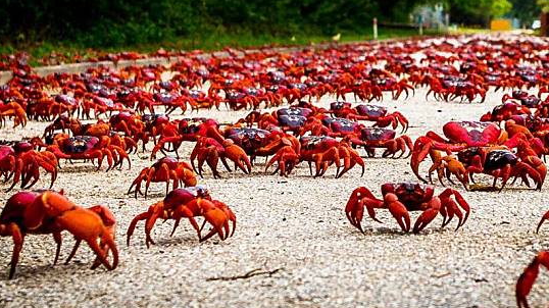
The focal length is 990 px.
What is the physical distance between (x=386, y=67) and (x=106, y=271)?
1446 cm

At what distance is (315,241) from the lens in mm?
4427

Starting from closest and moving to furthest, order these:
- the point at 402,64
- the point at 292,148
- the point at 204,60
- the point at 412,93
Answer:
the point at 292,148 → the point at 412,93 → the point at 402,64 → the point at 204,60

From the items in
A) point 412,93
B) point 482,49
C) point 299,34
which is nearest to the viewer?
point 412,93

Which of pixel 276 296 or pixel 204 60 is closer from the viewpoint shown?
pixel 276 296

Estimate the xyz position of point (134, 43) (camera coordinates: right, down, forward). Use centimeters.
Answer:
(-385, -303, 2699)

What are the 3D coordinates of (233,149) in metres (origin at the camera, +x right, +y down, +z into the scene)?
(-0.26, -0.03, 6.23)

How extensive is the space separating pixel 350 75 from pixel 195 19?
19.2 metres

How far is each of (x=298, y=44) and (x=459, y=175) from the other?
26.8 meters

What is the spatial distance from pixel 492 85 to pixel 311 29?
1107 inches

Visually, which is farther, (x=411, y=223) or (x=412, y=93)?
(x=412, y=93)

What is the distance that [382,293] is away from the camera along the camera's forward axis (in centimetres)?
351

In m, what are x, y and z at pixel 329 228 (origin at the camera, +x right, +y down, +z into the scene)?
(0.26, 0.36, 4.71)

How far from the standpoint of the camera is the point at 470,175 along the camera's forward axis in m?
5.88

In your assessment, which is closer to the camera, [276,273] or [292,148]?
[276,273]

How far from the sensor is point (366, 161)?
279 inches

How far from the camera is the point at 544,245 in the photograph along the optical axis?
419 cm

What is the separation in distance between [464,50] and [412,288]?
23.7 meters

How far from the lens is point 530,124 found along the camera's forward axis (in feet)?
24.3

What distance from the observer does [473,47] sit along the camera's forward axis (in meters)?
29.1

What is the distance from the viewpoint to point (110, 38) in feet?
85.2

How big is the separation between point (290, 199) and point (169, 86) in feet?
24.2

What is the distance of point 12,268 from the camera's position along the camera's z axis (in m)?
3.75
